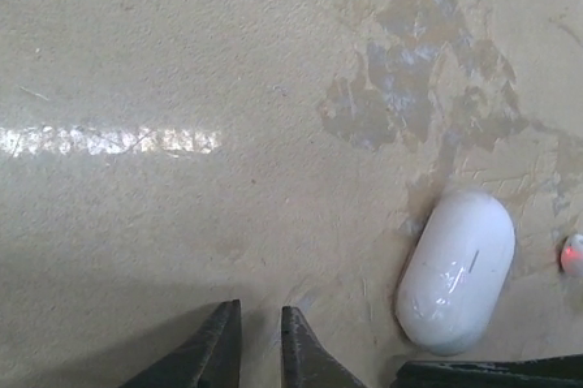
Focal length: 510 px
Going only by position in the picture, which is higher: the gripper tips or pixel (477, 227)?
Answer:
pixel (477, 227)
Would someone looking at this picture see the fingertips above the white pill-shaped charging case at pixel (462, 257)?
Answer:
no
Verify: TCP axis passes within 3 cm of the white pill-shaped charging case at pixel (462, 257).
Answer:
no
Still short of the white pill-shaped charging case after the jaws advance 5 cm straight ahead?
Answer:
no
